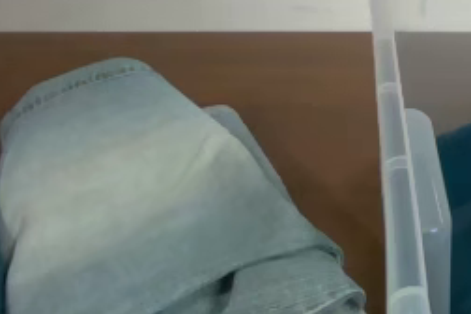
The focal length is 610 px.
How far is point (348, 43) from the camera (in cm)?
59.9
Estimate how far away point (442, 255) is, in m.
0.229
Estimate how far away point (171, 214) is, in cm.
30.6
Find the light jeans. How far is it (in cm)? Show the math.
Pixel: (187, 299)
Opposite edges: (8, 281), (324, 236)
Size in the image = sqrt((324 - 8)**2 + (281 - 236)**2) = 319 px
Physical size ~ 14.9 cm
Distance = focal length * physical size / size in the image = 610 * 14.9 / 319 = 28.5 cm
